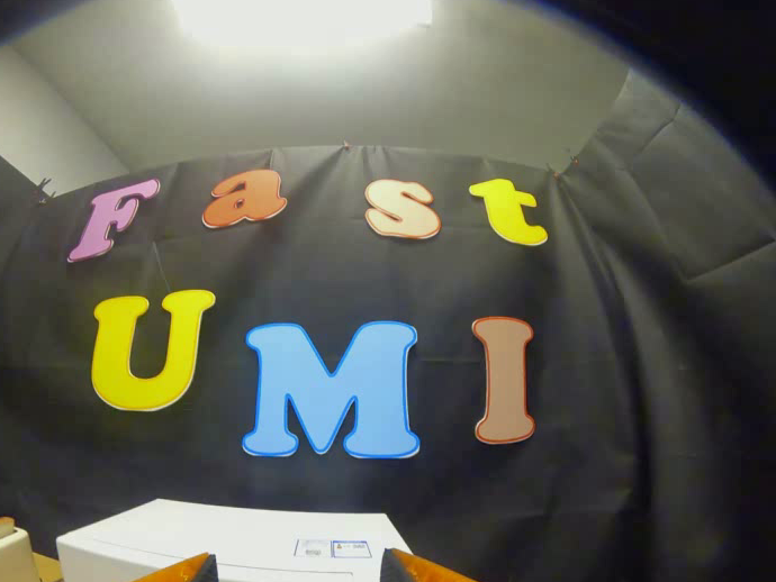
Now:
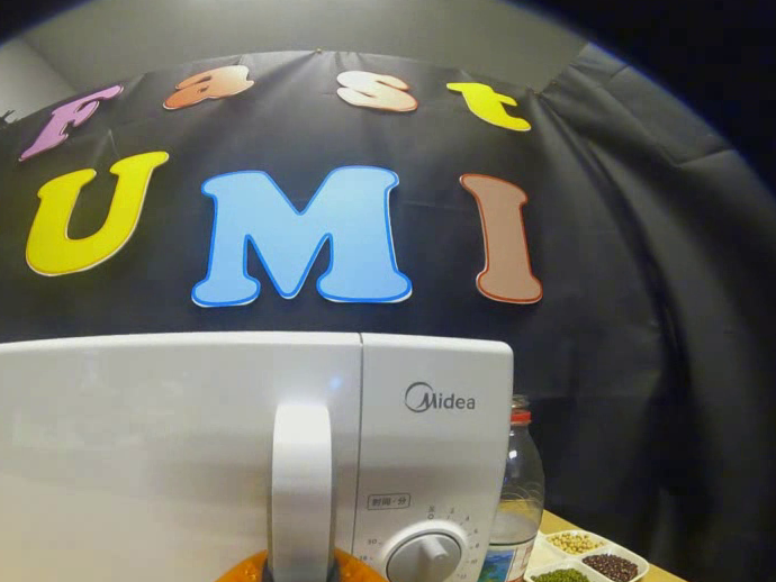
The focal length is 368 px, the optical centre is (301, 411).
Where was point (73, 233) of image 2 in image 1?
[136, 369]
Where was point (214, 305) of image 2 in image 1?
[261, 454]
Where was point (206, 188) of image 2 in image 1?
[250, 339]
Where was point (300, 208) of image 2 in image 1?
[332, 369]
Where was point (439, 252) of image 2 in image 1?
[447, 400]
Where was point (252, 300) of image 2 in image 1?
[292, 453]
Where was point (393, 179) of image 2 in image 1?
[412, 335]
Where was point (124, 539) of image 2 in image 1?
out of view
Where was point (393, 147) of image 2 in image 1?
[414, 291]
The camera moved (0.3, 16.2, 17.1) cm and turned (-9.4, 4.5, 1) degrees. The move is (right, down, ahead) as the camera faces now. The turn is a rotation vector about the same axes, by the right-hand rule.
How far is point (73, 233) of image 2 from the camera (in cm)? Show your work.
In image 1: (136, 369)
Lens distortion: too large to triangulate
Depth ≈ 51.0 cm
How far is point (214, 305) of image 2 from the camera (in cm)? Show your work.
In image 1: (261, 454)
Lens distortion: too large to triangulate
Depth ≈ 52.2 cm
